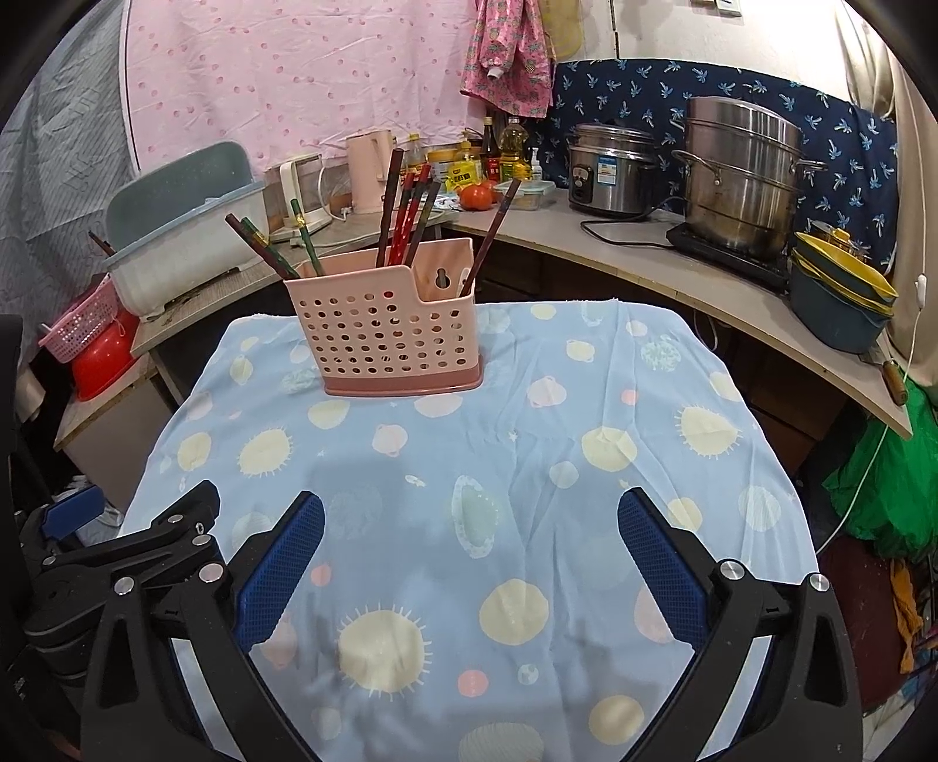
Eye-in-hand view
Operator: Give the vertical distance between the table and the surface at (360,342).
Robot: 6.3 cm
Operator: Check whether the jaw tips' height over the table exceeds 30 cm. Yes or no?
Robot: No
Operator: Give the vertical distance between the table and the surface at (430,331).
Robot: 6.8 cm
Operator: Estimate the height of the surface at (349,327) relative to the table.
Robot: 8.1 cm
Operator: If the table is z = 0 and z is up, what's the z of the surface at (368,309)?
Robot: 9.9 cm
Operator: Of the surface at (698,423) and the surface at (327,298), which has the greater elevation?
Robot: The surface at (327,298)
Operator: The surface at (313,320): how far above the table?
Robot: 9.2 cm
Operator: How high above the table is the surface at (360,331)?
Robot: 7.6 cm
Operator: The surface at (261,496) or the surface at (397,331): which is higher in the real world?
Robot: The surface at (397,331)
